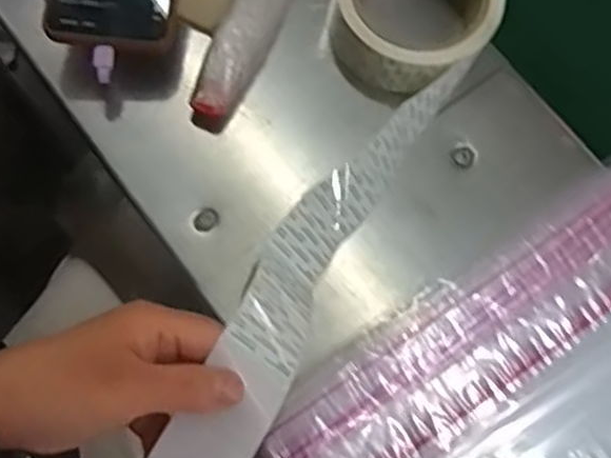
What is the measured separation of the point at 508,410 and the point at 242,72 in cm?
23.8

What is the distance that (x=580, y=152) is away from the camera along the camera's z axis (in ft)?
1.480

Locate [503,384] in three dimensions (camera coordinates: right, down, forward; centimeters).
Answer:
(10.2, 8.1, 39.4)

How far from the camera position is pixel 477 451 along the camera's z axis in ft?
1.264

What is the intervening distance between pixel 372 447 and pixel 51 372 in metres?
0.173

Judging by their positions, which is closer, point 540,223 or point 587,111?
point 540,223

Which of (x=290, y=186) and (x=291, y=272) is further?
(x=290, y=186)

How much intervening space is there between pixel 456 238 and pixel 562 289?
0.062 metres

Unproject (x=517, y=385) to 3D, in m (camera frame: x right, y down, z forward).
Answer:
(0.109, 0.082, 0.394)

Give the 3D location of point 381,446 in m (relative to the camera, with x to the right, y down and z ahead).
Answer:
(0.038, 0.112, 0.381)

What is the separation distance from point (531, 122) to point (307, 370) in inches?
8.04

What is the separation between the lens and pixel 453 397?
0.390 metres

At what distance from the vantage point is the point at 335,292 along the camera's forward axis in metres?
0.417

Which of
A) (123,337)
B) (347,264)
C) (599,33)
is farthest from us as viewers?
(599,33)

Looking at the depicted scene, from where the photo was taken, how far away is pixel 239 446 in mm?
322

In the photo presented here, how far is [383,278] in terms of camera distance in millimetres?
424

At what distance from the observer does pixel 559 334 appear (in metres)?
0.403

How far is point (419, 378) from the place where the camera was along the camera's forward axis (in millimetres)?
390

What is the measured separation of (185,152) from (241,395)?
0.168 meters

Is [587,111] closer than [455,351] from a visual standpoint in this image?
No

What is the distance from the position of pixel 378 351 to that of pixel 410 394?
0.028 m

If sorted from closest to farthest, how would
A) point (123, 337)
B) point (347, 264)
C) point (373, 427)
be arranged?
point (123, 337) → point (373, 427) → point (347, 264)

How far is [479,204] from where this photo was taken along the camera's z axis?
0.439 metres
